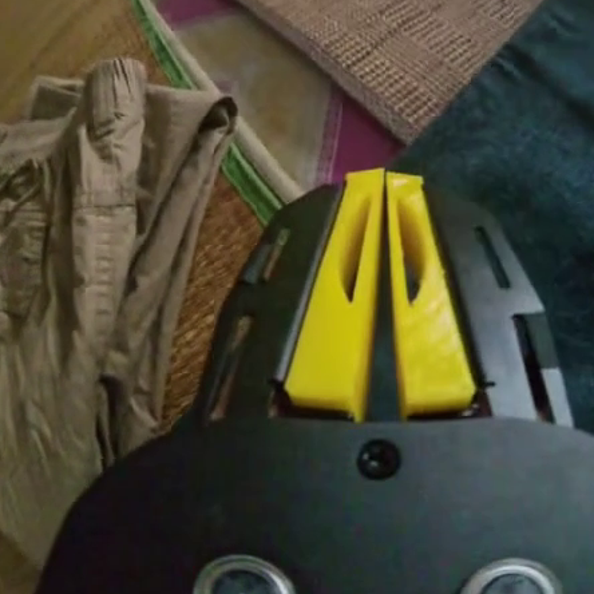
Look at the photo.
The spot at pixel (260, 92) — depth? 36.8 centimeters.
Estimate the true distance between the spot at pixel (70, 228) and the spot at pixel (146, 151). 10.0 centimeters.
Which one's further back, the spot at pixel (146, 151) or the spot at pixel (418, 154)? The spot at pixel (146, 151).
Give me the range from the camera to the spot at pixel (70, 228). 29.6 centimeters.
